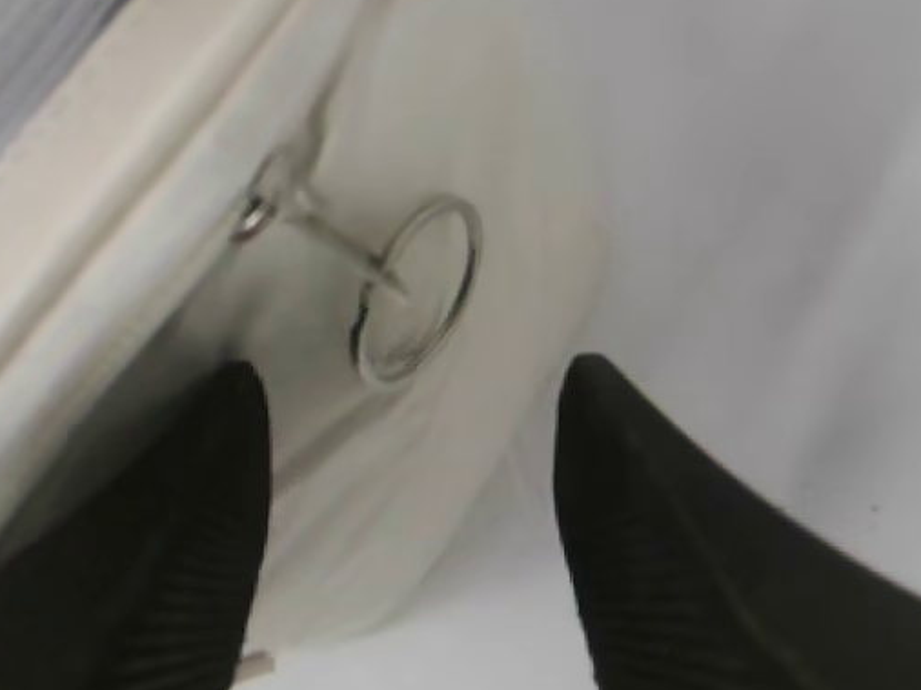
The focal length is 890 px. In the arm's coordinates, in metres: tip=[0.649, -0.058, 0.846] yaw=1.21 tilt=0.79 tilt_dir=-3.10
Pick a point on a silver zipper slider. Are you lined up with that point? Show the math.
Silver zipper slider: at (257, 219)
Where the gripper would land, going straight down: (552, 463)
Offset right in the image ~ -0.008 m
Offset up in the image ~ 0.022 m
Image right, in the arm's axes = (cos(yaw), sin(yaw)) = (cos(1.21), sin(1.21)) = (0.353, 0.936)
Image up, in the arm's axes = (-sin(yaw), cos(yaw)) = (-0.936, 0.353)
Move = offset right * image right + offset up * image up = -0.008 * (0.353, 0.936) + 0.022 * (-0.936, 0.353) = (-0.023, 0.000) m
Target = tip + move = (0.649, -0.058) + (-0.023, 0.000) = (0.626, -0.058) m
Length of the move = sqrt((-0.023)**2 + 0.000**2) = 0.023 m
Lined up (within 0.02 m)? 0.023 >= 0.02, so no
